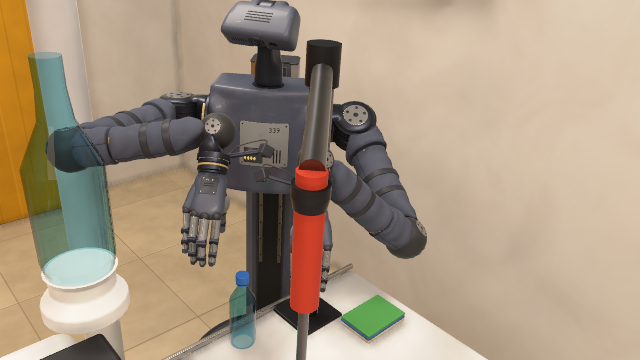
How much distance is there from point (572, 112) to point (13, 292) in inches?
97.26

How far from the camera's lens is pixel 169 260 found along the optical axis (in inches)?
107.73

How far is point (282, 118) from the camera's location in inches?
51.10

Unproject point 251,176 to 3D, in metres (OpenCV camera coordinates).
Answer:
(-0.176, -0.009, 1.349)

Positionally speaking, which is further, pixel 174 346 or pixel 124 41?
pixel 124 41

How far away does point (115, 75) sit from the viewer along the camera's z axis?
3.201 meters

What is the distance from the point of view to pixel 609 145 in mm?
1604

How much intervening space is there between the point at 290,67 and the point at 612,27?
0.941 metres

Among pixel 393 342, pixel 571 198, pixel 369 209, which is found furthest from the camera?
pixel 571 198

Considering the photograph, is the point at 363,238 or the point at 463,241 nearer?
the point at 463,241

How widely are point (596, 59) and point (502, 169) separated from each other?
1.604 ft

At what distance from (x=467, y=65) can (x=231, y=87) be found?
978 millimetres

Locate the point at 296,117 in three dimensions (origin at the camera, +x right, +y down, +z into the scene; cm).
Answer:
(-5.8, -15.6, 130.4)

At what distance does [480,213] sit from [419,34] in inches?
28.59

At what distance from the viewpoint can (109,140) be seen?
1016 millimetres

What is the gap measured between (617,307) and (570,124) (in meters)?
0.621

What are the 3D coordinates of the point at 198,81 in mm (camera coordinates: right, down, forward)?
(-772, -626, 3326)

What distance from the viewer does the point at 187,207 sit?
974 millimetres

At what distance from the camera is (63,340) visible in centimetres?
86.1

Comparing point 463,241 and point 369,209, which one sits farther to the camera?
point 463,241

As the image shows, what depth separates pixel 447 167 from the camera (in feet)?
6.798

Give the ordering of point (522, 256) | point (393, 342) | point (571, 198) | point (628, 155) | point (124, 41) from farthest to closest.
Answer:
point (124, 41) → point (522, 256) → point (571, 198) → point (628, 155) → point (393, 342)

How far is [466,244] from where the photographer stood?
82.69 inches
